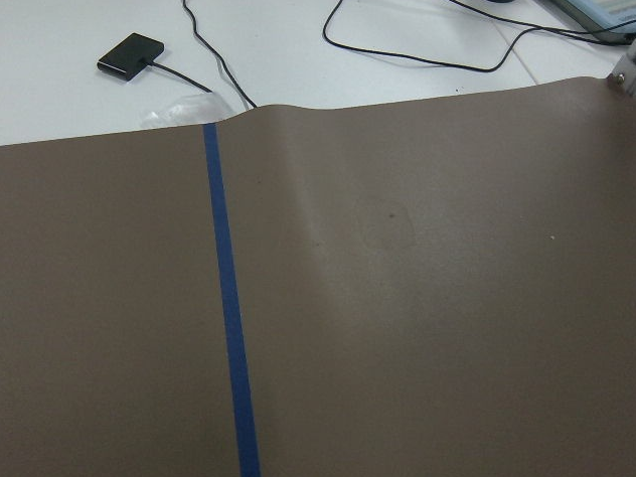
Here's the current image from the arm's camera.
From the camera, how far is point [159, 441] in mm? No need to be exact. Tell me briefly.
It's about 249 mm away.
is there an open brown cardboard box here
no
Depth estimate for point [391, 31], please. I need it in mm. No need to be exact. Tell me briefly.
Close to 649 mm.
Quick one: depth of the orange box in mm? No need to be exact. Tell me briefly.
I don't see an orange box.
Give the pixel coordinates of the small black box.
[131, 50]
